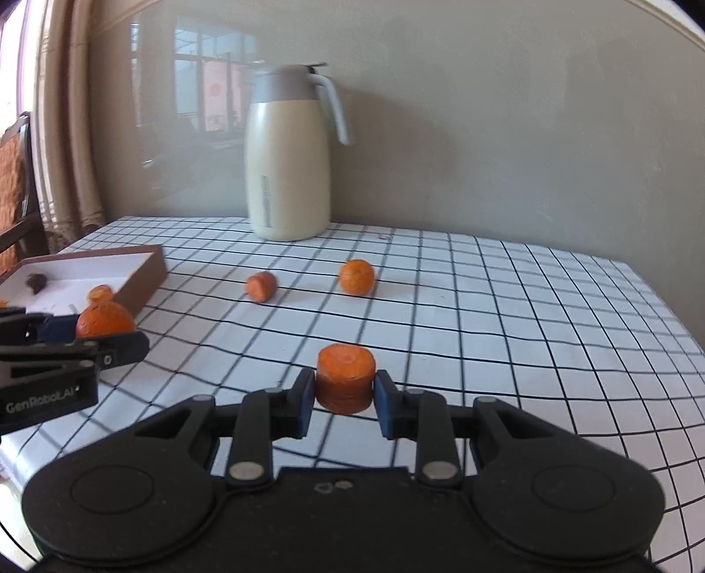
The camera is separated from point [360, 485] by 0.054 m.
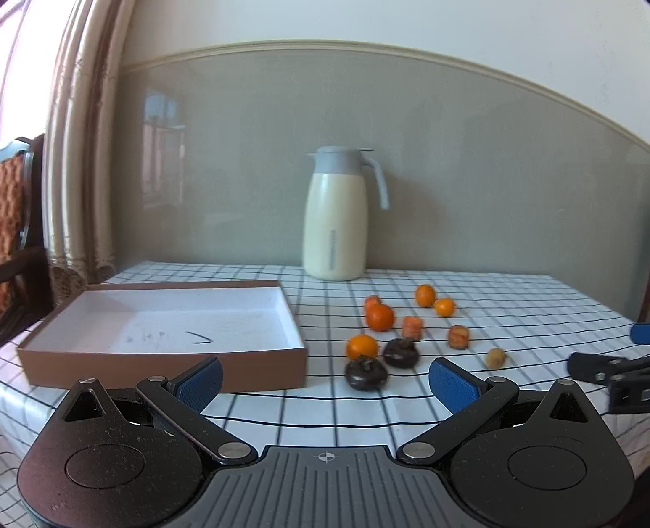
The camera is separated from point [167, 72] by 0.650 m.
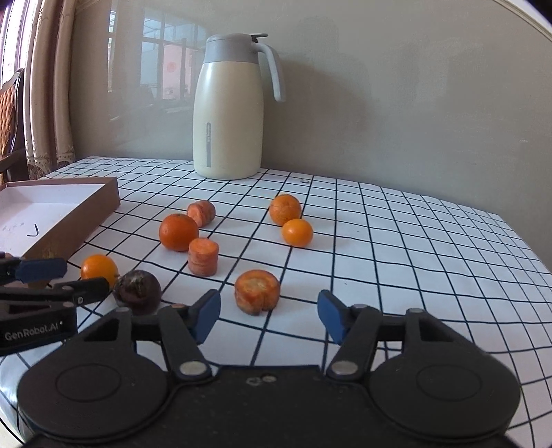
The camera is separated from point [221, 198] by 0.394 m.
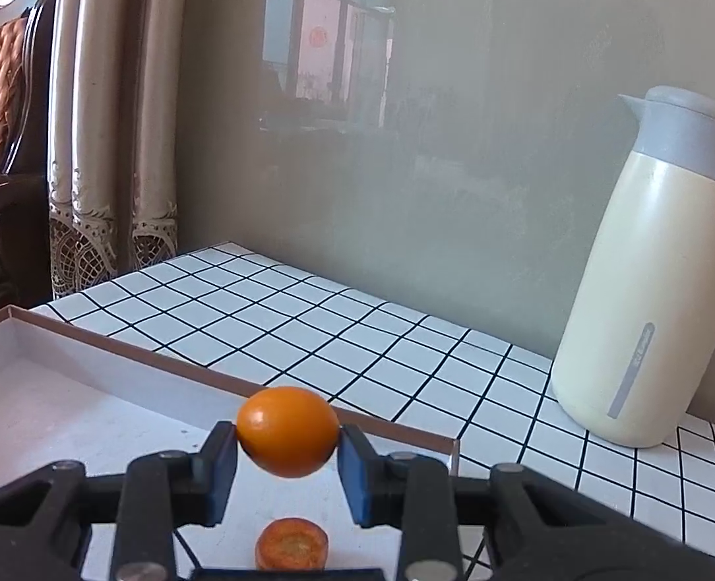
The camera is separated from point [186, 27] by 0.603 m.
